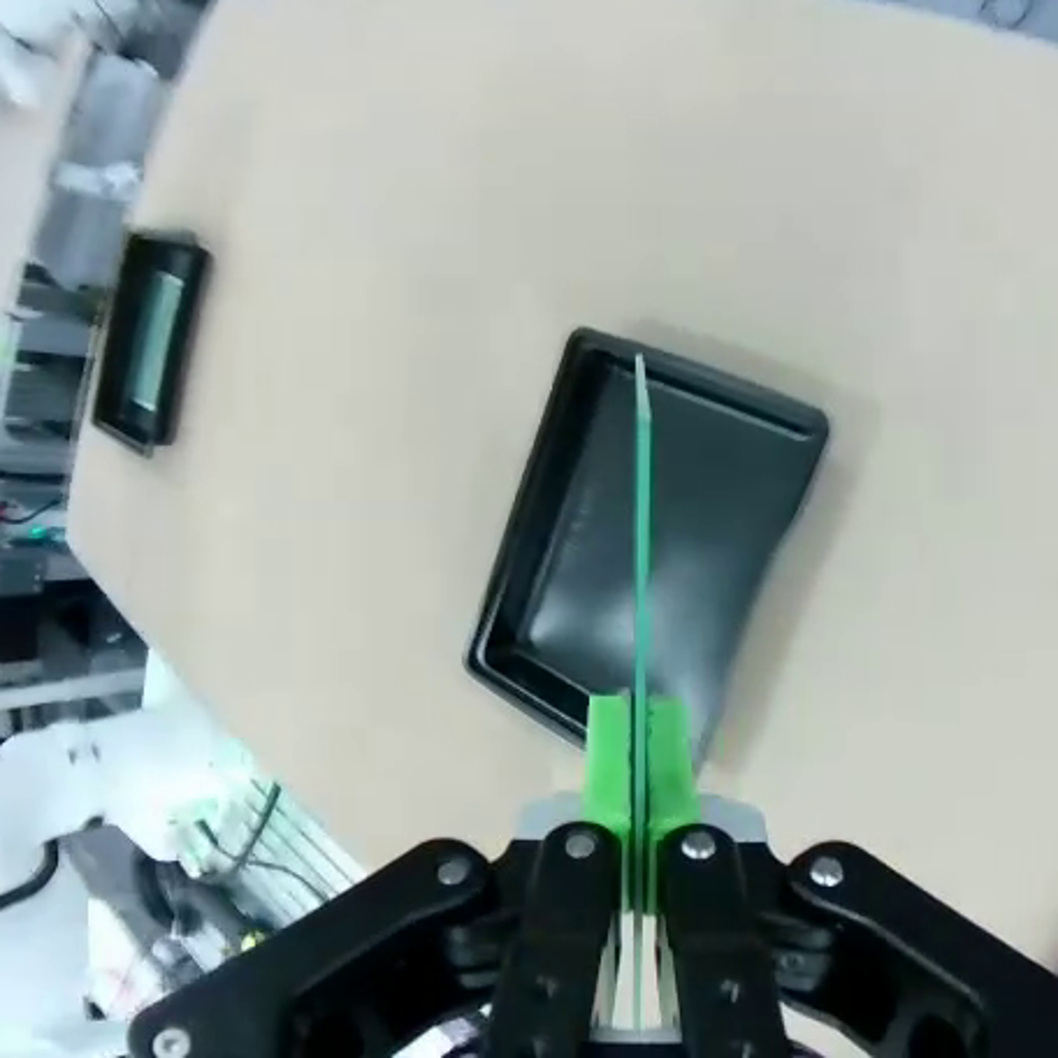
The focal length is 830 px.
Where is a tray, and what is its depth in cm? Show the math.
Position in the image: (736, 448)
Opposite edges: (572, 739), (705, 368)
Span in the image = sqrt((705 - 572)^2 + (739 - 368)^2) = 394 px
True span: about 18.8 cm
Depth = focal length * true span / span in the image = 830 * 18.8 / 394 = 39.6 cm
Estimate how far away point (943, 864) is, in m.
0.33
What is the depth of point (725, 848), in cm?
10.1
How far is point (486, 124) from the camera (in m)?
0.46
